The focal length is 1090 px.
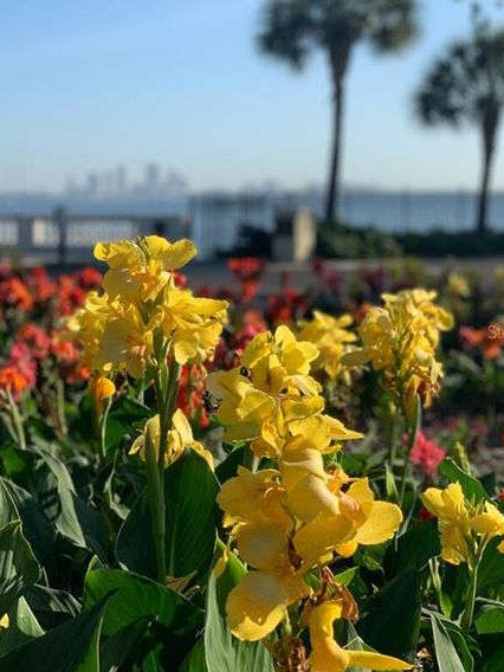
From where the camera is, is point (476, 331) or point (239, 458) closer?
point (239, 458)

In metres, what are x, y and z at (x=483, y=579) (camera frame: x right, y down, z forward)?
(0.54, 0.56, 2.52)

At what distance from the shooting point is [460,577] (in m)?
2.54

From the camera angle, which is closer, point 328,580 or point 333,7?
point 328,580

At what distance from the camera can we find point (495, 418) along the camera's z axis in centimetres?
702

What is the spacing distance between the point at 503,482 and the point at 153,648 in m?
2.64

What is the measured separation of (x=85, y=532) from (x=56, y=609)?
468mm

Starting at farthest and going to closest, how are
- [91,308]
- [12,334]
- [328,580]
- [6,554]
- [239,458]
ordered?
1. [12,334]
2. [239,458]
3. [91,308]
4. [6,554]
5. [328,580]

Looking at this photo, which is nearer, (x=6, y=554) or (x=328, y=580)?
(x=328, y=580)

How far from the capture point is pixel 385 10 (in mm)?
29239

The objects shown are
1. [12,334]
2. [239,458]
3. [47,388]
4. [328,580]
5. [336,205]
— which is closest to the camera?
[328,580]

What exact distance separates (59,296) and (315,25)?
23.4 metres

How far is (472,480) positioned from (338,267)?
61.7 ft

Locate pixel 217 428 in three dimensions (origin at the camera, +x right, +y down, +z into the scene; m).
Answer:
(-0.13, 0.33, 3.91)

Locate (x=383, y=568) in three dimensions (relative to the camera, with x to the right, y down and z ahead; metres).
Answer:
(0.31, 0.55, 2.58)

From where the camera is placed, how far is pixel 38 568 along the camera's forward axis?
1.79 metres

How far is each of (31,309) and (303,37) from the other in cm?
2303

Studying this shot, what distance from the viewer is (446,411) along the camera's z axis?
283 inches

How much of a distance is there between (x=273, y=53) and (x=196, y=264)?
30.0ft

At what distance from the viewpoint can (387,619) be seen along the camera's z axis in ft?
6.69

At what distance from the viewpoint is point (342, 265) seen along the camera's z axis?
2184 cm

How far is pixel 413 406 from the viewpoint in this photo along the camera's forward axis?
2.74m

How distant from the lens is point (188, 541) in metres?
2.30
